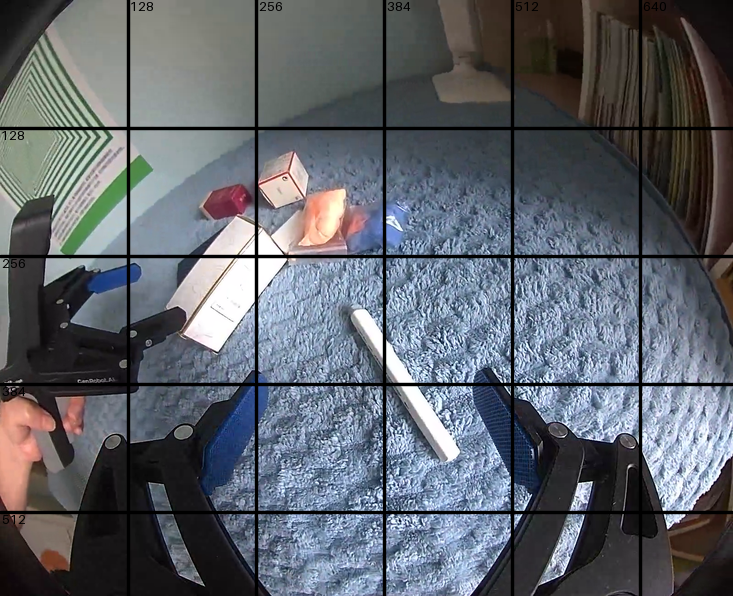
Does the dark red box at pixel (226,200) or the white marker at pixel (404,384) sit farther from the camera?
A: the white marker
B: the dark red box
B
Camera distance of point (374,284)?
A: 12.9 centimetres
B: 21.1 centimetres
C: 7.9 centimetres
B
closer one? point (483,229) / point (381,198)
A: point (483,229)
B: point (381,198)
A
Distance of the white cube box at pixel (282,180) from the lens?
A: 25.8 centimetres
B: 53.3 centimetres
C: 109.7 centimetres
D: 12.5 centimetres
A
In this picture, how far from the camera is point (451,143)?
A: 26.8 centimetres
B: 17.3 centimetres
A
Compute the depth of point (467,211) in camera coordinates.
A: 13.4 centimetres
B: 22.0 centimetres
B
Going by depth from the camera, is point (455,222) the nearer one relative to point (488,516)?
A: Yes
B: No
B
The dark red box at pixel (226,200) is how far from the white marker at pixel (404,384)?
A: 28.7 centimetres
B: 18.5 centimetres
A
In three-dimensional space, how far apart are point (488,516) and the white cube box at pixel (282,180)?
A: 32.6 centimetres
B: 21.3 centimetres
A
